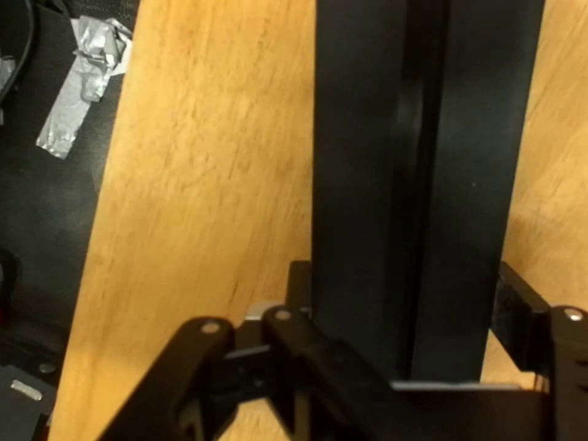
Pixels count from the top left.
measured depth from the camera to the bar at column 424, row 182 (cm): 14.4
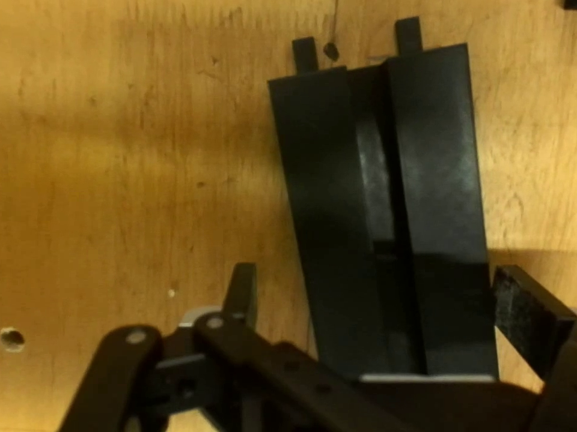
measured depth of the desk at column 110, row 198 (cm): 16.5
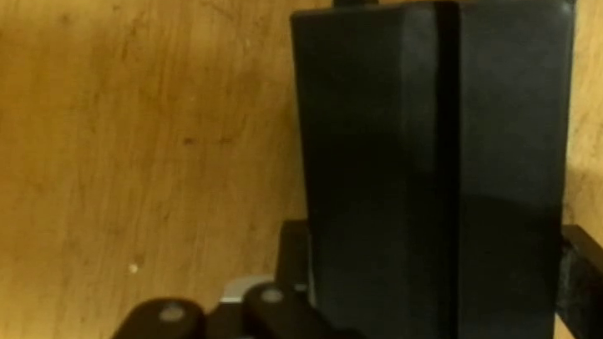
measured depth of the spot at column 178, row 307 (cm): 11.5
